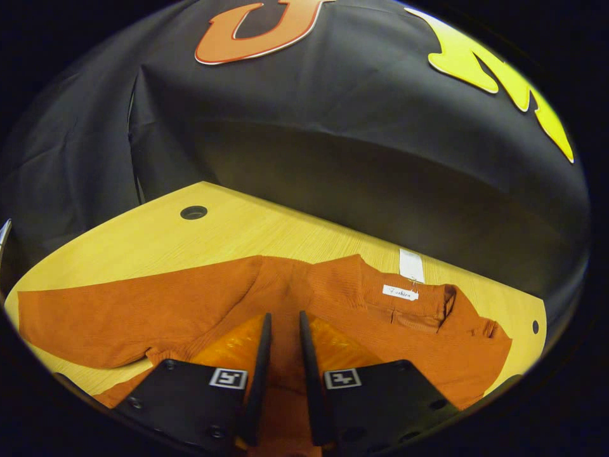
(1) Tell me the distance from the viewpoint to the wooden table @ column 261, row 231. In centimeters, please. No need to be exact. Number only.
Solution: 37
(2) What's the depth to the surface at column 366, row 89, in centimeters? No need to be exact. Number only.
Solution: 22
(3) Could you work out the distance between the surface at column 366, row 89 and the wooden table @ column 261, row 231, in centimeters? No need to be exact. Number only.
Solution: 33
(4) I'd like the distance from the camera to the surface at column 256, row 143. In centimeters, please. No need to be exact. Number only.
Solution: 35
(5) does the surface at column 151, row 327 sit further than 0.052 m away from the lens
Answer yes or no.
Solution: Yes.
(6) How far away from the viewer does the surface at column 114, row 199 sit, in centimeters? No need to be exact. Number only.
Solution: 44
